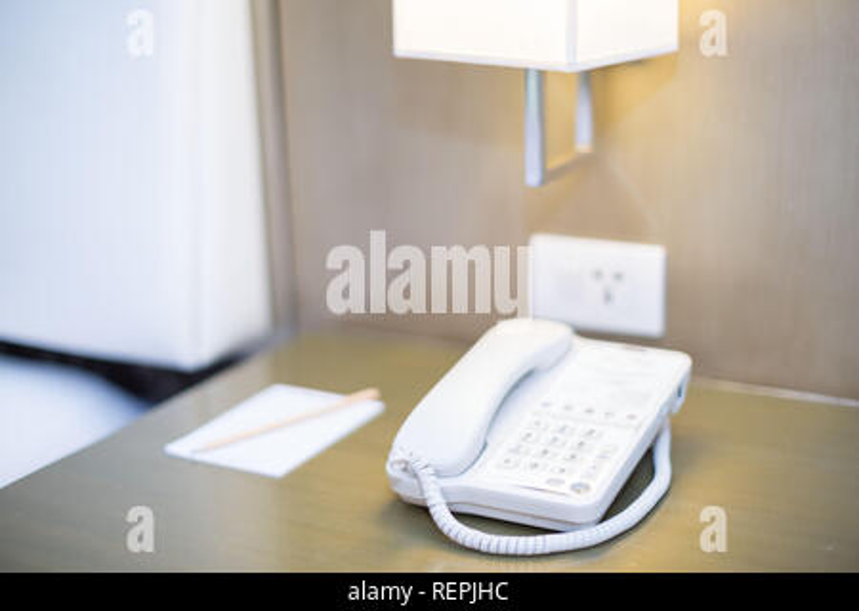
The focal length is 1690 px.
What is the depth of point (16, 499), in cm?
127.2
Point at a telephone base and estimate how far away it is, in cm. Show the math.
Position in the image: (510, 516)
Edges: (401, 497), (596, 524)
Size in the image = sqrt((596 - 401)**2 + (524 - 497)**2) = 197 px
True size ~ 14.2 cm
Distance from the camera = focal length * true size / size in the image = 1690 * 14.2 / 197 = 121.8 cm
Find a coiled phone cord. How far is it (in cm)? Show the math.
Position in the image: (556, 537)
Edges: (436, 524), (663, 495)
Size in the image = sqrt((663 - 436)**2 + (524 - 495)**2) = 229 px
True size ~ 16.2 cm
Distance from the camera = focal length * true size / size in the image = 1690 * 16.2 / 229 = 119.6 cm
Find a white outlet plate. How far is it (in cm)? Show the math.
Position in the image: (598, 285)
Edges: (531, 268), (663, 300)
Size in the image = sqrt((663 - 531)**2 + (300 - 268)**2) = 136 px
True size ~ 11.8 cm
Distance from the camera = focal length * true size / size in the image = 1690 * 11.8 / 136 = 146.6 cm
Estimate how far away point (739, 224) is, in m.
1.400
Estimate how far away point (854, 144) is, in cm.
133.4
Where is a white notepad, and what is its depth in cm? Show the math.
Position in the image: (275, 442)
Edges: (168, 453), (382, 407)
Size in the image = sqrt((382 - 168)**2 + (453 - 407)**2) = 219 px
True size ~ 17.8 cm
Distance from the camera = focal length * true size / size in the image = 1690 * 17.8 / 219 = 137.4 cm
